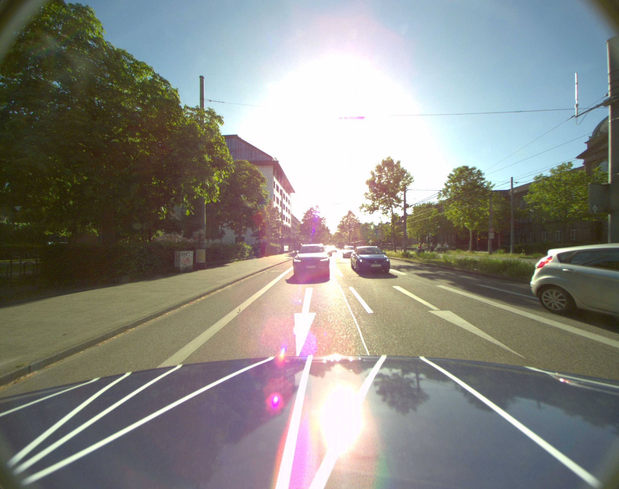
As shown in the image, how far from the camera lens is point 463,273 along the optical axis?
1081cm

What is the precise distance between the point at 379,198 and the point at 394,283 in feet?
54.2

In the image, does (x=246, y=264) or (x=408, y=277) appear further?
(x=246, y=264)

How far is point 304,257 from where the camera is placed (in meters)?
11.3

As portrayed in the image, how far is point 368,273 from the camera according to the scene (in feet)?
42.2

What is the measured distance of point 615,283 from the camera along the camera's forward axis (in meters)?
3.69

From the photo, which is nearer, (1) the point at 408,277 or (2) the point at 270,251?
(1) the point at 408,277

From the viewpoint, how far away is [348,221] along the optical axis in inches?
2649

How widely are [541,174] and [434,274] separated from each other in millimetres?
30727

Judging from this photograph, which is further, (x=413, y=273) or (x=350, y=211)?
(x=350, y=211)

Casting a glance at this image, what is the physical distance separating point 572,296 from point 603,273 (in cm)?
59

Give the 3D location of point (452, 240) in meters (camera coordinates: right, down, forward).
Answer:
(45.27, -1.99, 69.42)

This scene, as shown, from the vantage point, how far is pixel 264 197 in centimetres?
2415

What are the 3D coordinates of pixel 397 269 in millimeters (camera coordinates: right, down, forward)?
(5704, 1461, 14314)

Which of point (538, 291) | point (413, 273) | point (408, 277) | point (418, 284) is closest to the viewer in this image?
point (538, 291)

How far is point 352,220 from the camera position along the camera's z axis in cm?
6983

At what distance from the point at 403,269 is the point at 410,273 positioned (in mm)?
1295

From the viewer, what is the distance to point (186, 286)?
28.9 feet

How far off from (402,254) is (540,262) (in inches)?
727

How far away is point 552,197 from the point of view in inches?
1144

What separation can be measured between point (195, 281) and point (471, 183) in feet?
105

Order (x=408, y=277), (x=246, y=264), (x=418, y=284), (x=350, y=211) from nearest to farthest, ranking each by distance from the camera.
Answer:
(x=418, y=284), (x=408, y=277), (x=246, y=264), (x=350, y=211)

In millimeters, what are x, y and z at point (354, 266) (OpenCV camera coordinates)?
(2621, 1163, 12974)
